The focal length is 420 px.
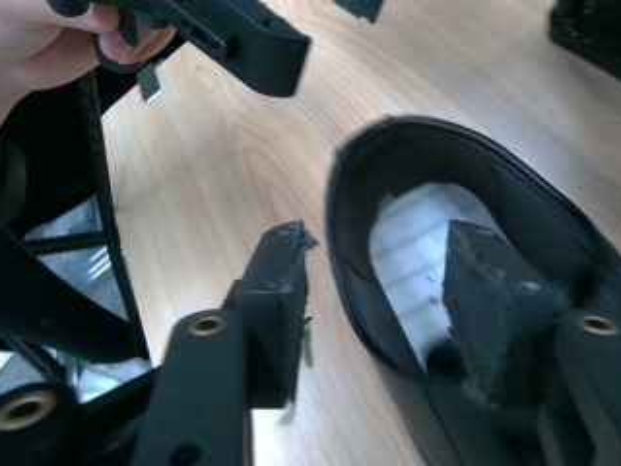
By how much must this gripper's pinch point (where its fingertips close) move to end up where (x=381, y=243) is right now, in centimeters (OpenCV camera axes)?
(2.3, 0.0, 12.3)

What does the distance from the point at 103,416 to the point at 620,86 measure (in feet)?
0.855

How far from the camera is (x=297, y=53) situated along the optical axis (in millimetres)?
114

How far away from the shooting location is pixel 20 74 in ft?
0.758

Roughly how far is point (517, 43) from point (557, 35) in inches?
0.93

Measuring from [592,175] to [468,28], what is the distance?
0.433ft

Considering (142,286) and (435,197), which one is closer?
(435,197)

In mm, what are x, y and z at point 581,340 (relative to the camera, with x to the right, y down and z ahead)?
(42, 17, 62)

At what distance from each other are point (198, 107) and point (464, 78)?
22.1cm

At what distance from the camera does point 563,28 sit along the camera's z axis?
221 millimetres

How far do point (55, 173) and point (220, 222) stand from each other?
46.19 inches

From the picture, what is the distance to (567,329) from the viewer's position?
6.5cm

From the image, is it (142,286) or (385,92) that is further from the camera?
(142,286)

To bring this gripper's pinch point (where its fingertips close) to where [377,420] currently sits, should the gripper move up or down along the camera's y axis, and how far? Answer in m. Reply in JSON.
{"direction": "down", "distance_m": 0.084}

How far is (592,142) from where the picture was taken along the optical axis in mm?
203

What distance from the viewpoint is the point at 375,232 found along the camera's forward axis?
0.782 feet

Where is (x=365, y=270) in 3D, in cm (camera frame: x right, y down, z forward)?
(3.0, 2.0, 22.7)

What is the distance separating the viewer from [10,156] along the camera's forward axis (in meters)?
0.294

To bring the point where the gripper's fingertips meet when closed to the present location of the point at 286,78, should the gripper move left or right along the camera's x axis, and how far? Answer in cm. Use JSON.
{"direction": "left", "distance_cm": 2.4}

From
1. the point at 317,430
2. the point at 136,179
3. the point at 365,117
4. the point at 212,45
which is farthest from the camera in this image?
the point at 136,179

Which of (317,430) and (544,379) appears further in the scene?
(317,430)

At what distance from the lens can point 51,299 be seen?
14.50 inches

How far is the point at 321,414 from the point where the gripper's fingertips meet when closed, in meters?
0.136

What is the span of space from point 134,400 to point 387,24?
12.09 inches

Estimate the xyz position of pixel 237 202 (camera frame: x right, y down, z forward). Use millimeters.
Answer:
(-50, -21, 301)

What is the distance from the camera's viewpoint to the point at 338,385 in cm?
21.7

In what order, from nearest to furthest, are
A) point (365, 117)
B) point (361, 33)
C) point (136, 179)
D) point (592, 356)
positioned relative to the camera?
point (592, 356) < point (365, 117) < point (361, 33) < point (136, 179)
